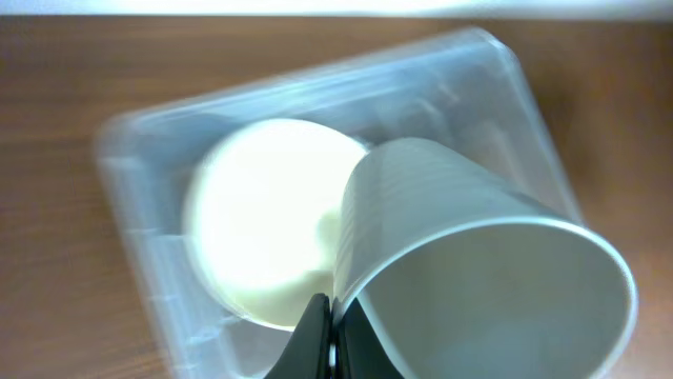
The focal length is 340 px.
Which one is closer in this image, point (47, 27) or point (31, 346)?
point (31, 346)

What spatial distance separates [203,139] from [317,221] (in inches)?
6.48

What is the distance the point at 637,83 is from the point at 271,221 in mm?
673

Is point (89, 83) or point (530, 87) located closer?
point (89, 83)

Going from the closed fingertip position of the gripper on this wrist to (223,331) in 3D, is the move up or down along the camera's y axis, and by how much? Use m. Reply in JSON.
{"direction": "down", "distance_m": 0.118}

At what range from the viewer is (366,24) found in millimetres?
484

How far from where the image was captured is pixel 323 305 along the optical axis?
0.084m

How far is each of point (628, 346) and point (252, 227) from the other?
0.555 metres

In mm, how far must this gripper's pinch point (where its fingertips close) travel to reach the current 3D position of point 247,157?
269

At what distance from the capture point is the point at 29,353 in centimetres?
32.6

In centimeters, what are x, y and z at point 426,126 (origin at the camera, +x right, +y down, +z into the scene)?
(12.2, -8.8, 47.2)

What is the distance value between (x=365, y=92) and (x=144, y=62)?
0.274m

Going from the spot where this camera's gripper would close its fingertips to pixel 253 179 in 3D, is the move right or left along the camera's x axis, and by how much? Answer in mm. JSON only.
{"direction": "left", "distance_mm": 88}

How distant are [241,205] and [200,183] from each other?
61mm

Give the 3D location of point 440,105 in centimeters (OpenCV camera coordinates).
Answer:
(14.4, -12.0, 48.3)

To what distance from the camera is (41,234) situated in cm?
34.6

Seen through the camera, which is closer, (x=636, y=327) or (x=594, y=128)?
(x=636, y=327)

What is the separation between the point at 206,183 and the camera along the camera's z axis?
31.0 cm

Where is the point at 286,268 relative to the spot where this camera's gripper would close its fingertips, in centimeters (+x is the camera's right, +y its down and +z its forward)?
(-5.5, 5.1, 27.4)

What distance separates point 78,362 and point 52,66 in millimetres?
318

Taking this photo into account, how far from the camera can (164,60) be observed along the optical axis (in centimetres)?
40.8

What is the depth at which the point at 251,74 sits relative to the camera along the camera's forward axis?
43.0 centimetres

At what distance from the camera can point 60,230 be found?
1.150ft

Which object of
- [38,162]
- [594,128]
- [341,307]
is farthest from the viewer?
[594,128]

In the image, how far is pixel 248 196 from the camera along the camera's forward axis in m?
0.364

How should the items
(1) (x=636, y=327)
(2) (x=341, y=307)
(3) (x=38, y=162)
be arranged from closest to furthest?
(2) (x=341, y=307)
(3) (x=38, y=162)
(1) (x=636, y=327)

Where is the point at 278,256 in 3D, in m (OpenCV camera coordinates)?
(-0.065, 0.071, 0.369)
